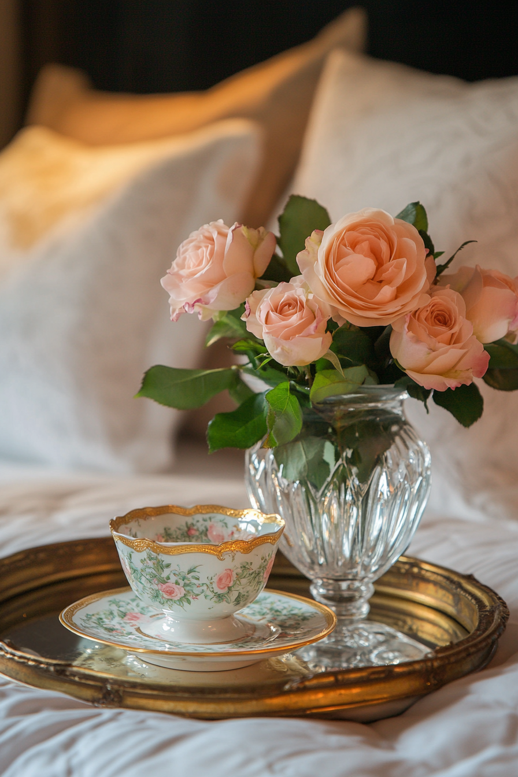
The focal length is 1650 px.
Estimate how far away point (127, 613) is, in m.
0.888
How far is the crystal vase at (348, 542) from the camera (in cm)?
92.6
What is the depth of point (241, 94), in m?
1.685
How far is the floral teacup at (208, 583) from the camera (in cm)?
87.2
